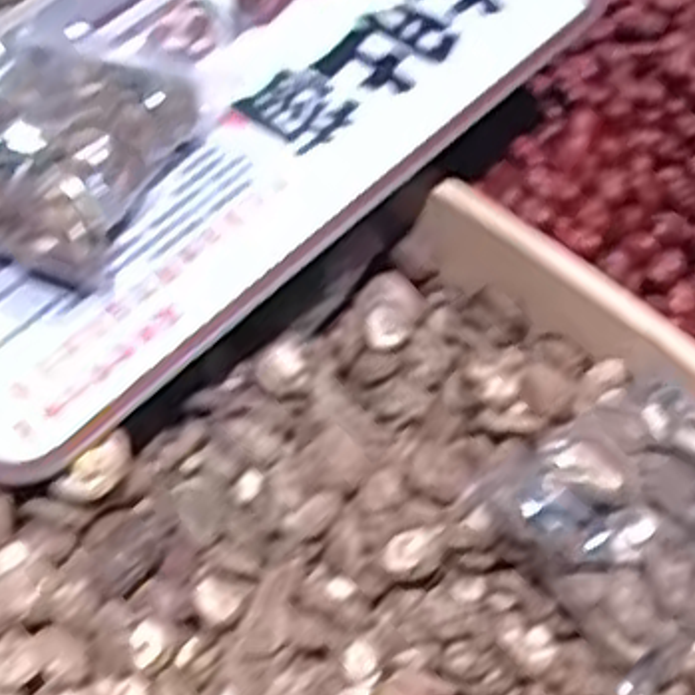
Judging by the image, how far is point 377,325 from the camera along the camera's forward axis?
751 millimetres

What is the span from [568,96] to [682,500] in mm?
337

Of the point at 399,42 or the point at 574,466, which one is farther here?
the point at 399,42

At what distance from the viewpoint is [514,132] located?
858 mm

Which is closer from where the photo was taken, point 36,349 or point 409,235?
point 36,349

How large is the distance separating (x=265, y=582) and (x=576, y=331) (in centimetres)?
24.5

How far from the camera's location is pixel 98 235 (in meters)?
0.619

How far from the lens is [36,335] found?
25.33 inches

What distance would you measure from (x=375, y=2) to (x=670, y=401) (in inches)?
12.58

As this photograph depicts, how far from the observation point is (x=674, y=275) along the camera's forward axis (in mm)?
767

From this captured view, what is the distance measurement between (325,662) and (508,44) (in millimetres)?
386

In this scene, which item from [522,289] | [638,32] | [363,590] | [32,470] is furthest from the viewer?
[638,32]

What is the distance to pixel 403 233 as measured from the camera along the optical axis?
79.1 centimetres

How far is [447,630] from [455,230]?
0.256 meters

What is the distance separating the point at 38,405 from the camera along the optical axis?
0.614m

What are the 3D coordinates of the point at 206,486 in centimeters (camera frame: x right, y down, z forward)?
(-7.9, 7.8, 67.1)

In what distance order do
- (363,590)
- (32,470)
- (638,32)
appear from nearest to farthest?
(32,470), (363,590), (638,32)

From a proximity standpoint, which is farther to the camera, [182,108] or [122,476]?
[182,108]

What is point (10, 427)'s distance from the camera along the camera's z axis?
610 mm

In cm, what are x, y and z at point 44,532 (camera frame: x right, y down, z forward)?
(-15.6, 9.6, 62.2)

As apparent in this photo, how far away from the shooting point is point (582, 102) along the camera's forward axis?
2.823 feet

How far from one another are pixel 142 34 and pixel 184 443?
11.21 inches

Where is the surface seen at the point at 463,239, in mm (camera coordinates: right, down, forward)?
(72, -67, 754)
